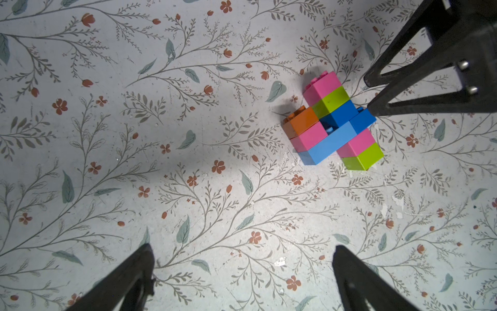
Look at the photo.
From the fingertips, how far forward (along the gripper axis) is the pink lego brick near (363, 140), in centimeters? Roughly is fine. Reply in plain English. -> Looking down the gripper's axis, the fingertips are behind the pink lego brick near (363, 140) by 13 centimeters.
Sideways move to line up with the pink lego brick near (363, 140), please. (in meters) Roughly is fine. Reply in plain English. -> To line the gripper up with the pink lego brick near (363, 140), it needs to move 0.14 meters right.
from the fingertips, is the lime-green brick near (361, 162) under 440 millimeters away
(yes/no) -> Yes.
